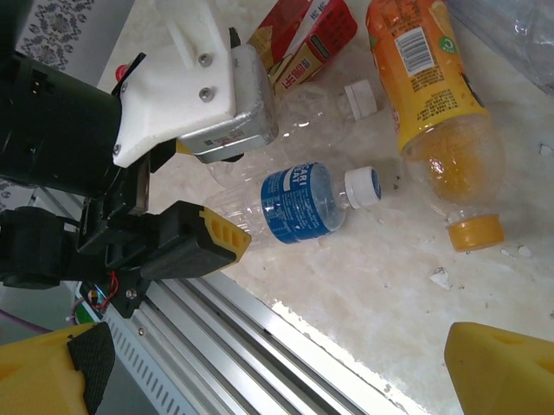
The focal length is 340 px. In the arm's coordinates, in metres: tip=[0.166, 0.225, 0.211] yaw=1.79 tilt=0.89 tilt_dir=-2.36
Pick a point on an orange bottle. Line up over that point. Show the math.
Orange bottle: pixel (451, 149)
Where the gripper would land: (422, 316)
Gap right in the picture ≈ 0.040 m
Gap up in the picture ≈ 0.105 m
Picture right, in the arm's axes = (cos(yaw), sin(yaw)) = (cos(1.79), sin(1.79)) = (-0.217, 0.976)
Picture up, in the arm's axes = (-sin(yaw), cos(yaw)) = (-0.976, -0.217)
Move = gap right × picture right + gap up × picture up = 0.040 × (-0.217, 0.976) + 0.105 × (-0.976, -0.217) = (-0.111, 0.016) m
Goal = tip + move = (0.166, 0.225) + (-0.111, 0.016) = (0.055, 0.241) m
Length of the move = √((-0.111)² + 0.016²) = 0.112 m
Lined up before moving (within 0.02 m)? 0.112 ≥ 0.02, so no
